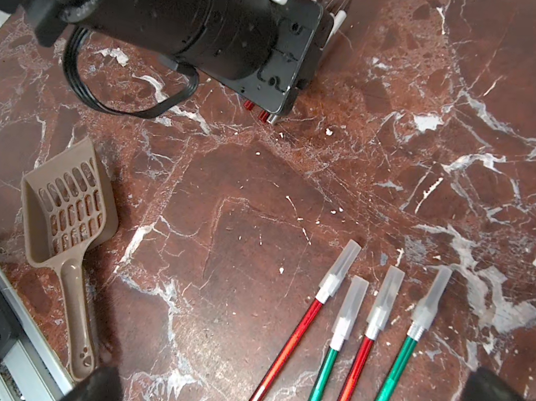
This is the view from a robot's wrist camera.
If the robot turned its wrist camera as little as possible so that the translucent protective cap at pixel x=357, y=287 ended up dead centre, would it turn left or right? right
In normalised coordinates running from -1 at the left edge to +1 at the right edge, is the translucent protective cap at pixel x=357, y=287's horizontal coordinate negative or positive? positive
